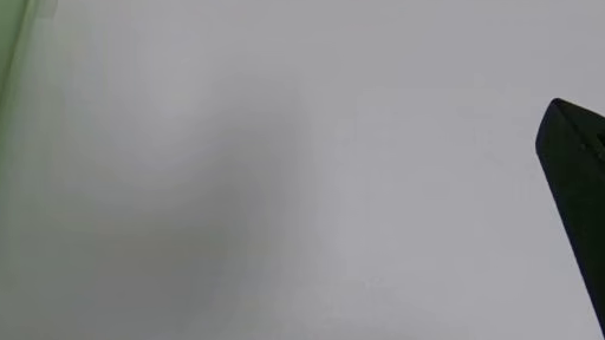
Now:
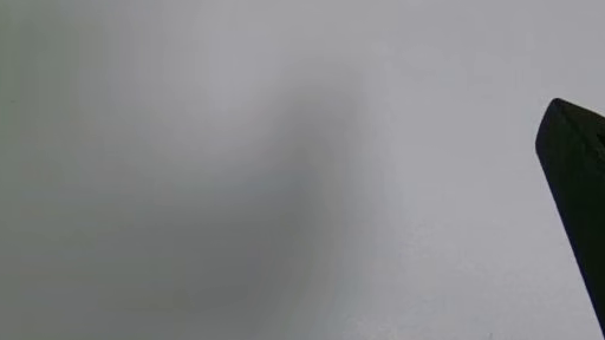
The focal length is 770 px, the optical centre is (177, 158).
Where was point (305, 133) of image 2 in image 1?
[286, 259]
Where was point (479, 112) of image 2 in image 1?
[437, 252]
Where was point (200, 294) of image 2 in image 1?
out of view
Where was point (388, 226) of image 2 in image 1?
out of view
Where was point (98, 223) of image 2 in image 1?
[97, 327]
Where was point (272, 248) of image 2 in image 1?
out of view
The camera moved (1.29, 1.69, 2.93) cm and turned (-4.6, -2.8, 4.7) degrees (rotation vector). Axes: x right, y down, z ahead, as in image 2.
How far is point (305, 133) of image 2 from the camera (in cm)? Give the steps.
In image 1: (286, 259)
Lens distortion: small
With the camera's turn undone = (286, 259) rotated by (4.6, 2.8, -4.7) degrees = (329, 186)
Disparity in y = 186 - 133 = 53 px
Pixels from centre = 186 - 158 = 28 px
Depth = (focal length * move down - pixels from centre * move ahead) / disparity = (770 * 1.69 - 28 * 2.93) / 53 = (1301.3 - 82.04) / 53 = 1219.26 / 53 = 23.0 cm
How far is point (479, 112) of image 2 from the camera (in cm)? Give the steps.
In image 1: (437, 252)
Lens distortion: small
With the camera's turn undone = (437, 252) rotated by (4.6, 2.8, -4.7) degrees = (482, 168)
Disparity in y = 168 - 112 = 56 px
Pixels from centre = 168 - 158 = 10 px
Depth = (focal length * move down - pixels from centre * move ahead) / disparity = (770 * 1.69 - 10 * 2.93) / 56 = (1301.3 - 29.3) / 56 = 1272 / 56 = 22.7 cm
